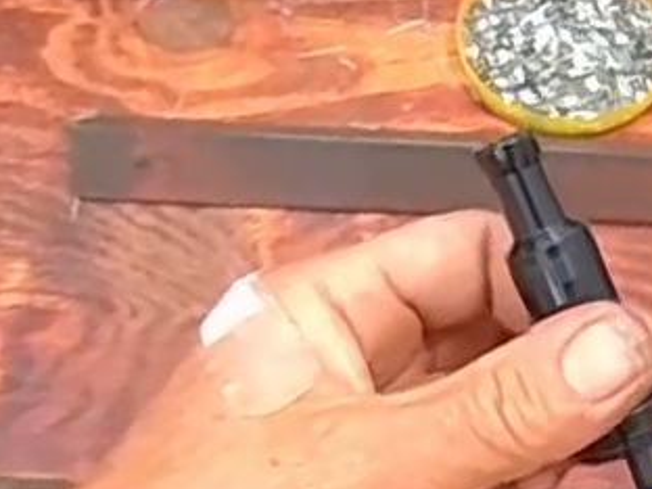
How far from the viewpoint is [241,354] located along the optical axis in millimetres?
247

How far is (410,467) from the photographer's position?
22.5 cm

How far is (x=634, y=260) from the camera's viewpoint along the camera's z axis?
42.6 centimetres

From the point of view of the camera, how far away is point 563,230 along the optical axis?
0.800 feet

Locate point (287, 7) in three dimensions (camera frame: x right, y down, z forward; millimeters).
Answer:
(-15, -94, 497)

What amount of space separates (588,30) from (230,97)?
0.14 meters

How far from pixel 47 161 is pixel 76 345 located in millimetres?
74

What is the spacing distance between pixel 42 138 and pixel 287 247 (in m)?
0.10

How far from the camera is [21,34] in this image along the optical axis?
0.50 m

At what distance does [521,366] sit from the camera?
0.23m

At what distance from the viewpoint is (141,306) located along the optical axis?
0.44m

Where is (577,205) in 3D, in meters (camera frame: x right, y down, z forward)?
(0.088, -0.013, 0.431)

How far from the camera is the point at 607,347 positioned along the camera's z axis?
22.4 centimetres

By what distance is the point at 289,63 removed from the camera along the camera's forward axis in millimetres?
482

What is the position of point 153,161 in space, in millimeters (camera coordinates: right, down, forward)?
(-59, -30, 454)
